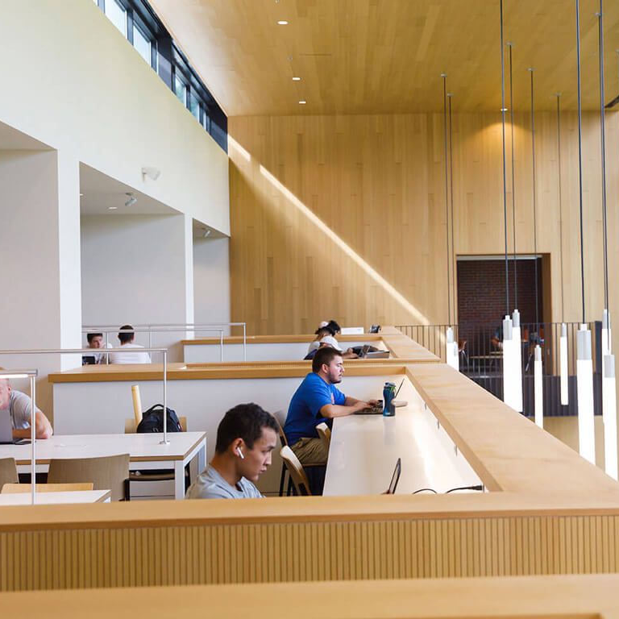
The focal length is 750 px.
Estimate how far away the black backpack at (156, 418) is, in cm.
432.0
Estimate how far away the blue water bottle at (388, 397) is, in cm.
453.9
